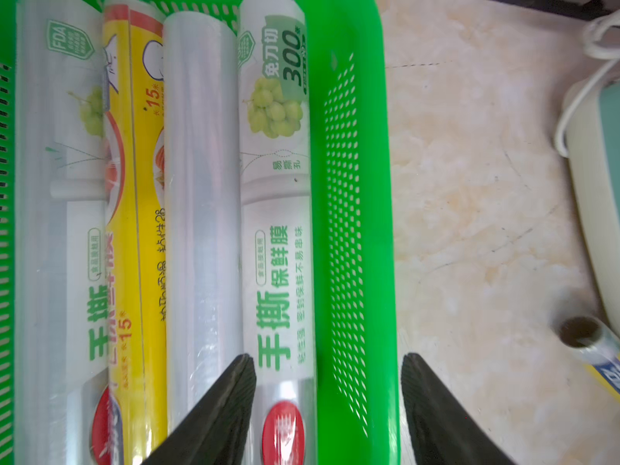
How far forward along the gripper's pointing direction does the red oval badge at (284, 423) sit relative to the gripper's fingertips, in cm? 2.6 cm
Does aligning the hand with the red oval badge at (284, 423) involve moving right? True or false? False
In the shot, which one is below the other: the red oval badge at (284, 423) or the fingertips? The red oval badge at (284, 423)
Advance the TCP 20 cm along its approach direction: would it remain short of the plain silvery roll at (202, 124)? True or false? False
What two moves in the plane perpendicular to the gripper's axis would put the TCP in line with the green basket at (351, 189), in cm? Right 1.9 cm and up 2.4 cm
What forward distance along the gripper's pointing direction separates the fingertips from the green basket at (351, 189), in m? 0.114 m
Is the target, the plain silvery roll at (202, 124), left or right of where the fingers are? Left
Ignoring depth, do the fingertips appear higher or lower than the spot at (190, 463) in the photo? Higher
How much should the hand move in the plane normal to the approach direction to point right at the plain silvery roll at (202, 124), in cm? Left 7.9 cm and up 6.6 cm
